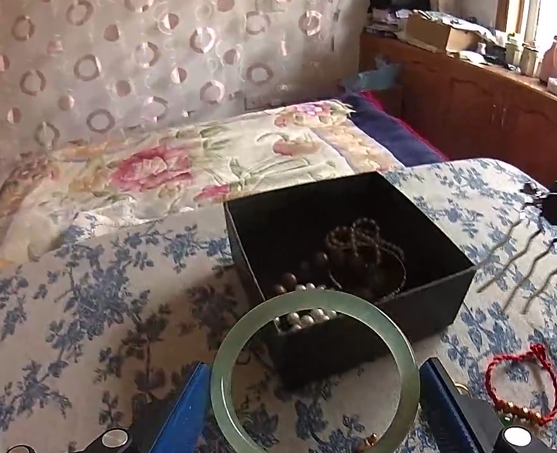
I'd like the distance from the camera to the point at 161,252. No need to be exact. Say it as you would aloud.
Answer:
thirty-one centimetres
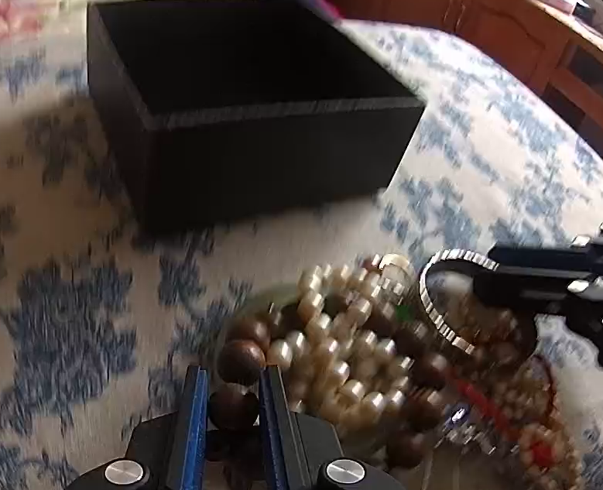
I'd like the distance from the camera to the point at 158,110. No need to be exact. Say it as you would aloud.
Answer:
twenty-four centimetres
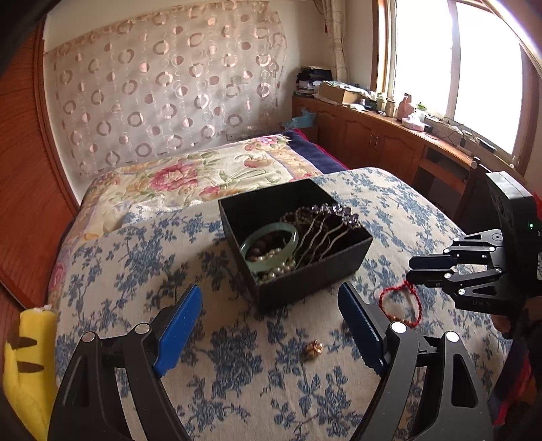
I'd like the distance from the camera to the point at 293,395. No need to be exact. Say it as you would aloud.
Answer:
fourteen centimetres
